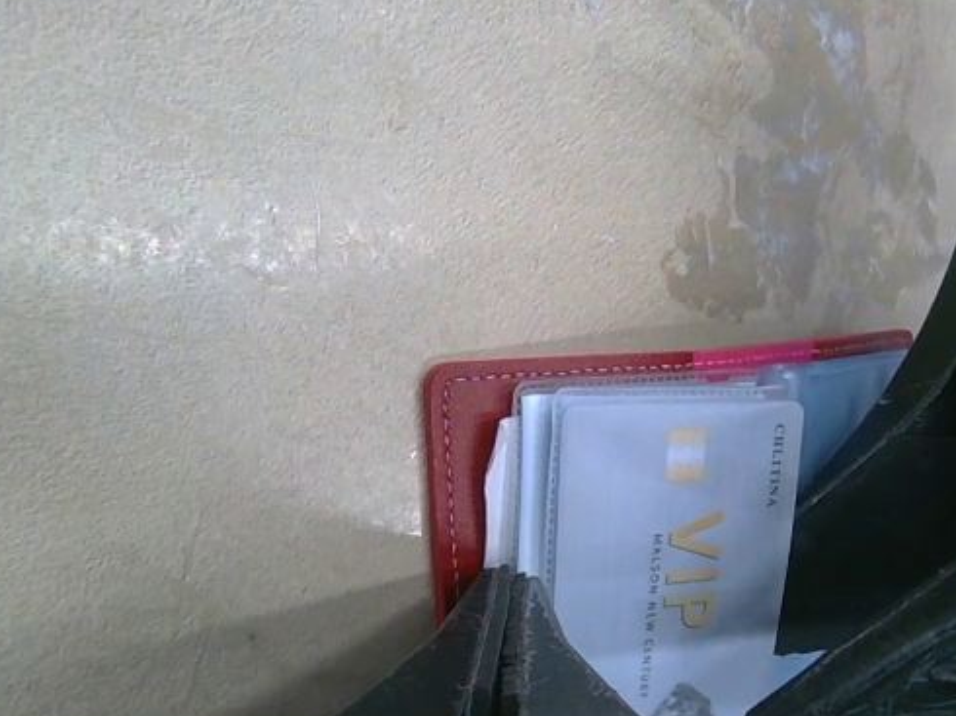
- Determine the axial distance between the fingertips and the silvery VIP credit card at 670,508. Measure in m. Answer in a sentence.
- Along where the gripper points, the separation between its tips and the silvery VIP credit card at 670,508 is 0.016 m.
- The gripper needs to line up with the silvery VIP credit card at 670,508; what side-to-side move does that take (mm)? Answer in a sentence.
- Relative to the jaws, the side-to-side position of the silvery VIP credit card at 670,508 is 32 mm to the right.
